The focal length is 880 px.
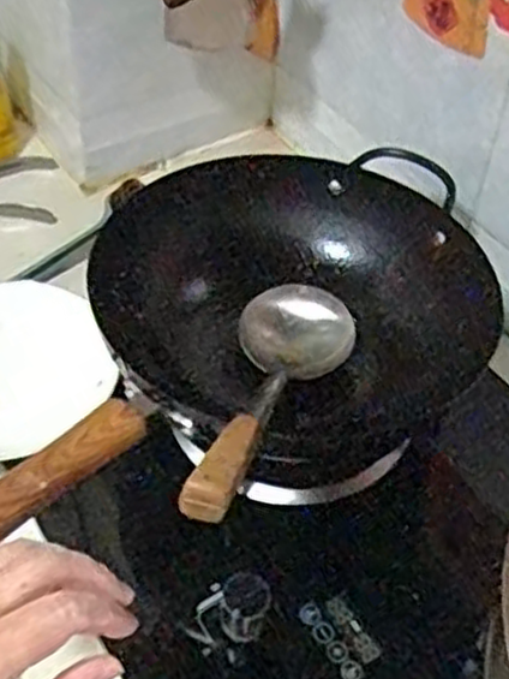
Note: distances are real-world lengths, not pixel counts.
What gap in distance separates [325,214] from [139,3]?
312mm

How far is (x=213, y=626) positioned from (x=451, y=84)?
1.773 feet

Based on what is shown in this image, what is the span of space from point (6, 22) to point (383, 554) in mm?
721

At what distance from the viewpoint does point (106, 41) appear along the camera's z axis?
937mm

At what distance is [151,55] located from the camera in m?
0.94

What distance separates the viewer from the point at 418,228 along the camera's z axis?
31.29 inches

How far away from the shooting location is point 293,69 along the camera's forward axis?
3.377 feet

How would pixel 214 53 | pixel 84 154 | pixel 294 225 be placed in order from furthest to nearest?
1. pixel 84 154
2. pixel 214 53
3. pixel 294 225

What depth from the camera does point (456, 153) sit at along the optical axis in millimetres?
859

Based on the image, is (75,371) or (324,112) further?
(324,112)

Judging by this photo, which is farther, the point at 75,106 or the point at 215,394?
the point at 75,106

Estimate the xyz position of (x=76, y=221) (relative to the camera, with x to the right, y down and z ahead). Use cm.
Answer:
(-21.3, -14.1, 104.0)

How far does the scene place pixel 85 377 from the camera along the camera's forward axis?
81.5cm

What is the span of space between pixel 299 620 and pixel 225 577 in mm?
67

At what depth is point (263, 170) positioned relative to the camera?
79.5 centimetres

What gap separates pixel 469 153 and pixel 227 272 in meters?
0.28

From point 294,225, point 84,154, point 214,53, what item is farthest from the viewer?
point 84,154

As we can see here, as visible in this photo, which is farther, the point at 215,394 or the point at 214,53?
the point at 214,53

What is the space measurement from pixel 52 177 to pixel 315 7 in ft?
1.21

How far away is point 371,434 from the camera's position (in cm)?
77.1

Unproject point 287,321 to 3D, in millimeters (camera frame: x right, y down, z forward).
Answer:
(29, -16, 760)

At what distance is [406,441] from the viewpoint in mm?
769

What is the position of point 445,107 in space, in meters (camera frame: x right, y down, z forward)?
(0.190, -0.231, 0.858)
